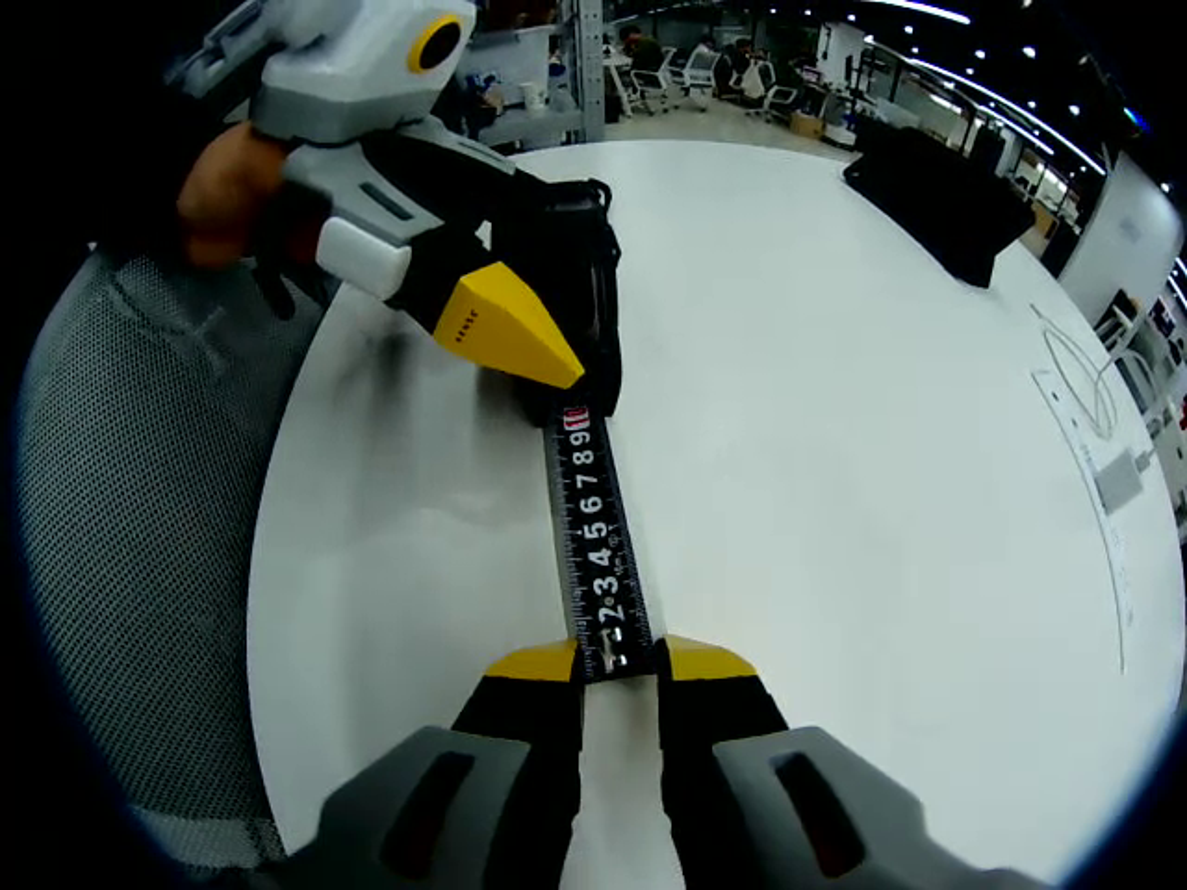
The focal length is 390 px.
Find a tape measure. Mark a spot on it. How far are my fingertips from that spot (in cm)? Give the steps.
Where the fingertips would meet: pixel (621, 635), depth ≈ 12.5 cm
Tape measure: pixel (599, 573), depth ≈ 12.5 cm
Forward = object depth - fingertip depth = 12.5 - 12.5 = 0.0 cm
Right of the fingertips ≈ -0.7 cm
Down from the fingertips ≈ -2.3 cm
Total distance = √(forward² + right² + down²) = √(0.0² + (-0.7)² + (-2.3)²) = 2.4 cm
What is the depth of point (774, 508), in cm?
14.7
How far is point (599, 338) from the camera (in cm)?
13.8
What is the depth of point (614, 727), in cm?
11.0
